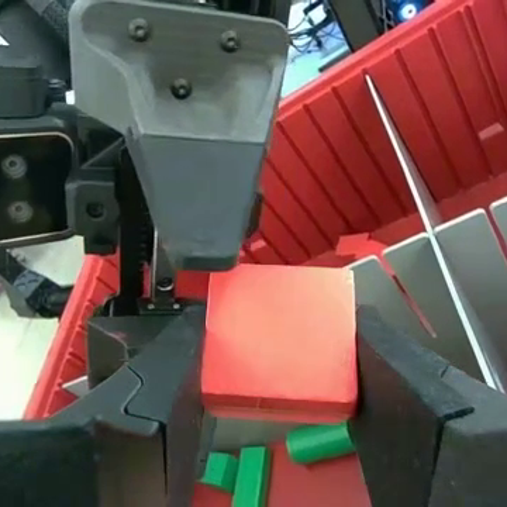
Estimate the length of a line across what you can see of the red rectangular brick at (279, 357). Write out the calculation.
Physical span ≈ 3.3 cm
Opposite edges: (277, 420), (284, 267)
Span in the image = √((284 − 277)² + (420 − 267)²) = 153 px
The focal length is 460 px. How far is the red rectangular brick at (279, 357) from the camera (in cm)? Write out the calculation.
Distance from the camera = focal length × physical span / span in the image = 460 × 3.3 / 153 = 9.9 cm
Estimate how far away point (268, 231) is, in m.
0.54
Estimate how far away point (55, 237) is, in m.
0.19
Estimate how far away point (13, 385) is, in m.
2.77
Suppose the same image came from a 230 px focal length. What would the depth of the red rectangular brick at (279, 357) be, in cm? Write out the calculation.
Distance from the camera = focal length × physical span / span in the image = 230 × 3.3 / 153 = 5.0 cm
